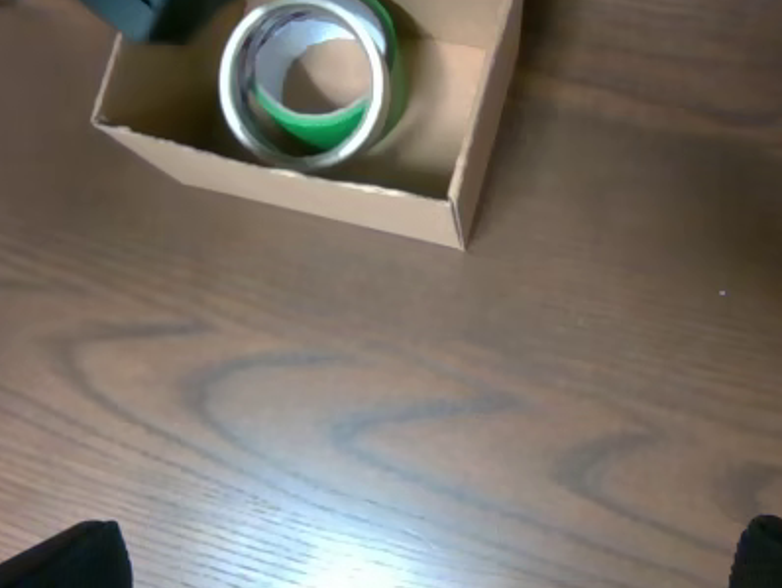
(1) Sweeping left in the camera image, does the gripper travel toward or away from the green tape roll near [321, 128]?
Solution: toward
(2) In the camera image, which side of the green tape roll near [321, 128], right or left, is the one nearer the gripper?
Solution: right
